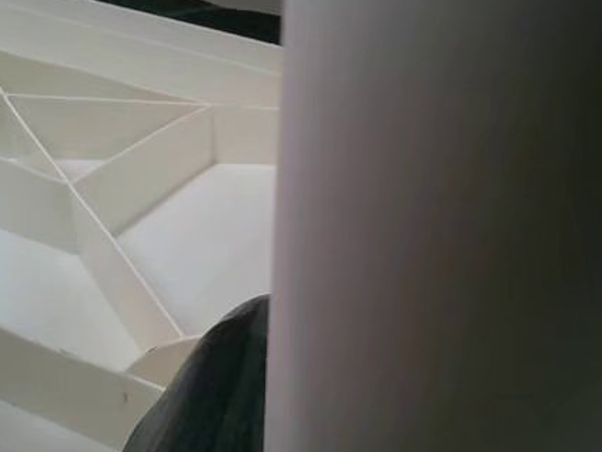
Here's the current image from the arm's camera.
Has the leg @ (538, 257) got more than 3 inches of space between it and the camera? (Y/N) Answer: N.
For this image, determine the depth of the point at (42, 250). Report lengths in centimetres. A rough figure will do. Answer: 21 centimetres.
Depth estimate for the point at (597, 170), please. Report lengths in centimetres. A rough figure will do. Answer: 4 centimetres.
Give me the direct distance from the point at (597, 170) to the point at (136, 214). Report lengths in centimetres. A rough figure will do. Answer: 20 centimetres.
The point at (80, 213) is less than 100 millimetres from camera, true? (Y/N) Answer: N.
